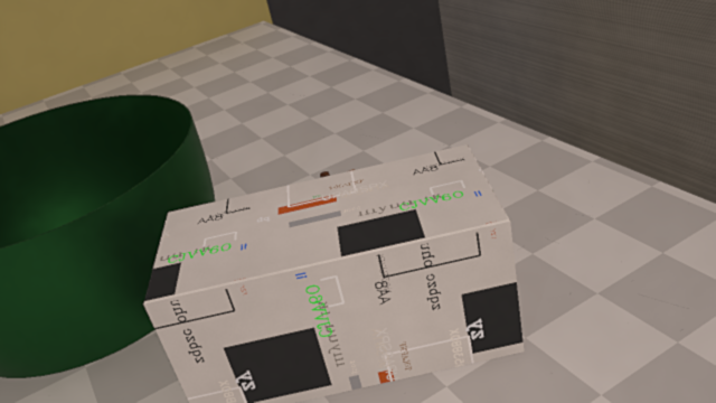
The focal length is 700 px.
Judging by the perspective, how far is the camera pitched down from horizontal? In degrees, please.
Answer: Approximately 30°.
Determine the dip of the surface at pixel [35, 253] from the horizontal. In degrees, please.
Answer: Approximately 90°.
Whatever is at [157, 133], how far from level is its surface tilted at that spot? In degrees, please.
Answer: Approximately 87°.
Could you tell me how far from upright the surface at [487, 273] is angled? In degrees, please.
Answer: Approximately 0°.
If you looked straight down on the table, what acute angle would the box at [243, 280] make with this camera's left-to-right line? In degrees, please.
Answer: Approximately 6°.
